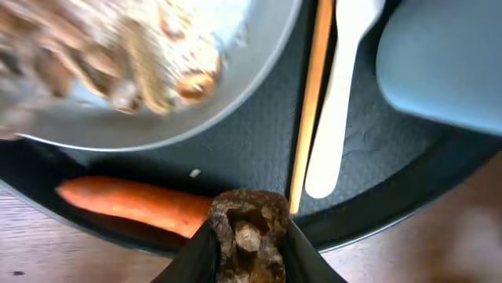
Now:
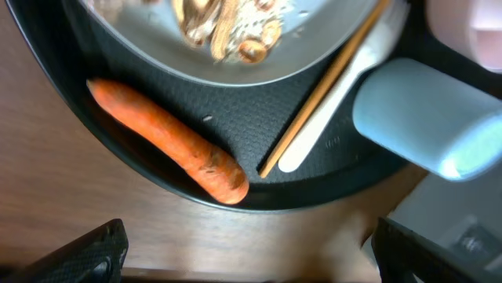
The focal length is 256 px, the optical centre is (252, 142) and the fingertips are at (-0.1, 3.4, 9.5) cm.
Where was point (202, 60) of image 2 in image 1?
[151, 121]
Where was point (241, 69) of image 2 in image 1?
[198, 109]
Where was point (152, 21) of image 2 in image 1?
[87, 108]
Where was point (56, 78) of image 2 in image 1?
[31, 197]
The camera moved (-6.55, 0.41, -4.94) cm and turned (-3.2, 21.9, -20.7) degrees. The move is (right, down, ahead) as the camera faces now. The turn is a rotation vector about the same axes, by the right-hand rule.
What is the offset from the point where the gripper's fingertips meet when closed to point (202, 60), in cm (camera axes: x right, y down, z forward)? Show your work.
Same point in image 1: (151, 121)
Lens distortion: small
Without the rotation = (151, 121) rotated by (3.2, -21.9, 20.7) degrees = (33, 34)
Shift in x = 33 − 202 = -169 px
Pixels from centre = 33 − 252 = -219 px
Depth = (focal length × move right − pixels from centre × move ahead) ÷ shift = (256 × (-6.55) − (-219) × (-4.94)) ÷ (-169) = (-1676.8 − 1081.86) ÷ (-169) = -2758.66 ÷ (-169) = 16.3 cm
Right of the camera = (x − centre x) × depth ÷ focal length = (202 − 252) × 16.3 ÷ 256 = -3.2 cm
Down from the camera = (y − centre y) × depth ÷ focal length = (60 − 142) × 16.3 ÷ 256 = -5.2 cm
Offset = (right, down, depth) − fingertips = (-3.2, -5.2, 16.3) − (-0.1, 3.4, 9.5) = (-3.1, -8.6, 6.8) cm
Between the fingers? no
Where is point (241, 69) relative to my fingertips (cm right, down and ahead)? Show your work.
Same point in image 1: (198, 109)
Lens distortion: small
Without the rotation = (198, 109) rotated by (3.2, -21.9, 20.7) degrees = (104, 48)
Shift in x = 104 − 241 = -137 px
Pixels from centre = 104 − 252 = -148 px
Depth = (focal length × move right − pixels from centre × move ahead) ÷ shift = (256 × (-6.55) − (-148) × (-4.94)) ÷ (-137) = (-1676.8 − 731.12) ÷ (-137) = -2407.92 ÷ (-137) = 17.6 cm
Right of the camera = (x − centre x) × depth ÷ focal length = (241 − 252) × 17.6 ÷ 256 = -0.8 cm
Down from the camera = (y − centre y) × depth ÷ focal length = (69 − 142) × 17.6 ÷ 256 = -5.0 cm
Offset = (right, down, depth) − fingertips = (-0.8, -5.0, 17.6) − (-0.1, 3.4, 9.5) = (-0.7, -8.4, 8.1) cm
Between the fingers? no
